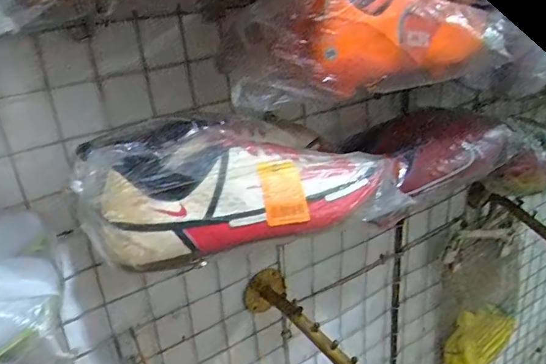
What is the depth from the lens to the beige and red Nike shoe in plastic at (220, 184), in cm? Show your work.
Opposite edges: (88, 238), (401, 159)
Physical size parallel to the image plane ≈ 29.3 cm
Size in pixels = √((401 - 88)² + (238 - 159)²) = 323 px
Focal length ≈ 450 px
Distance from the camera = focal length · physical size / size in pixels = 450 · 29.3 / 323 = 40.8 cm
